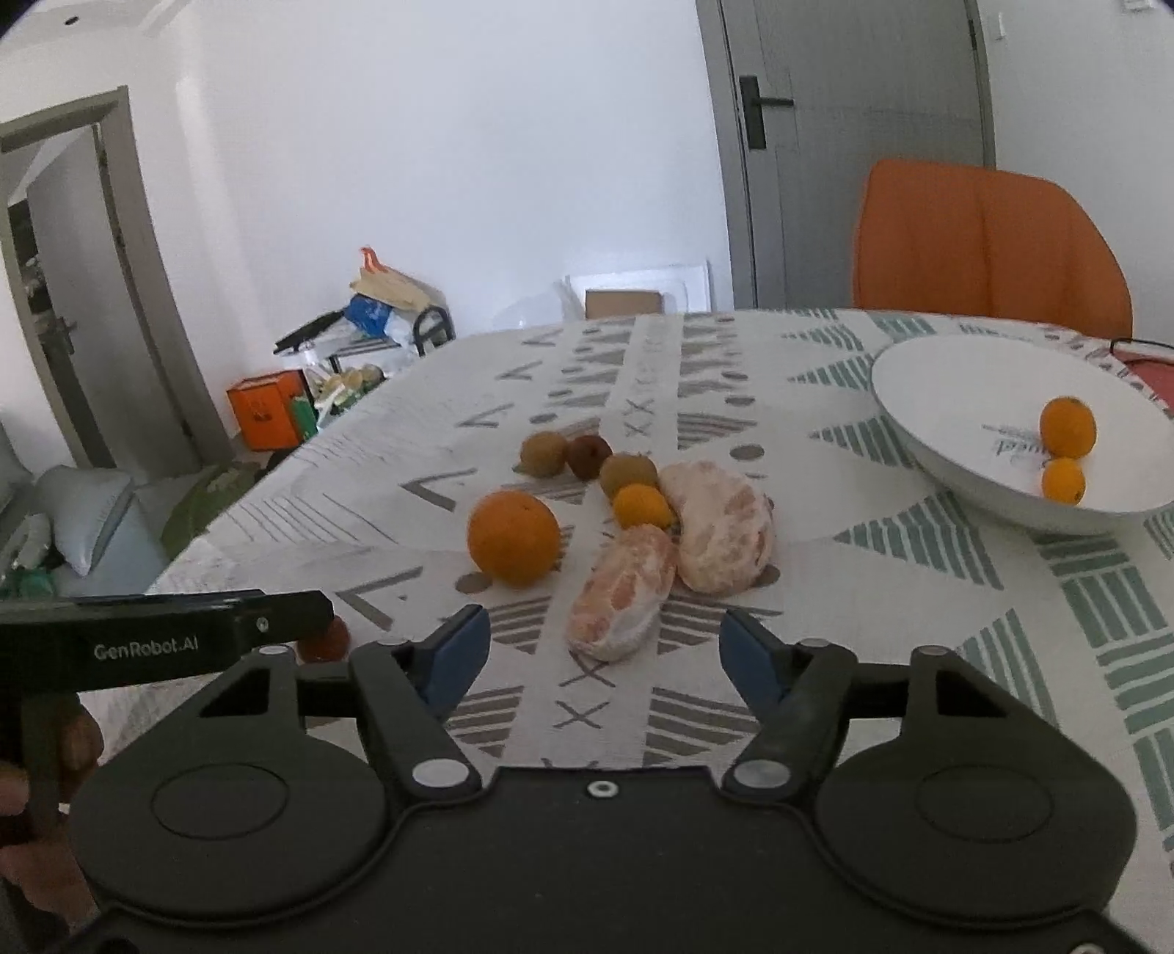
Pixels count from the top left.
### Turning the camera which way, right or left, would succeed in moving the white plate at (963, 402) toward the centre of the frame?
Right.

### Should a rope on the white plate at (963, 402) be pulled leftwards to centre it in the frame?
Yes.

